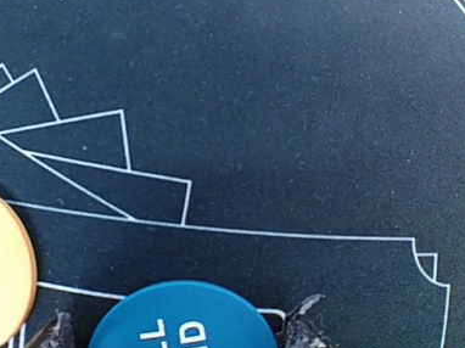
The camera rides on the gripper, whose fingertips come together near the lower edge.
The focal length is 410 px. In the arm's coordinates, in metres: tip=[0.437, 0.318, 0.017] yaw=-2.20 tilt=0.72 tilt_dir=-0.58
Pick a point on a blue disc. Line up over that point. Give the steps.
Blue disc: at (183, 346)
Going straight down, the gripper lands at: (178, 338)
Error right in the picture: about 0.002 m
Error up in the picture: about -0.001 m
Picture right, in the arm's axes = (cos(yaw), sin(yaw)) = (cos(-2.20), sin(-2.20)) = (-0.589, -0.808)
Picture up, in the arm's axes = (-sin(yaw), cos(yaw)) = (0.808, -0.589)
Move = error right * picture right + error up * picture up = 0.002 * (-0.589, -0.808) + (-0.001) * (0.808, -0.589) = (-0.002, -0.001) m
Target = tip + move = (0.437, 0.318) + (-0.002, -0.001) = (0.435, 0.317) m
Length of the move = sqrt((-0.002)^2 + (-0.001)^2) = 0.002 m
Already lined up (within 0.02 m)? 0.002 < 0.02, so yes
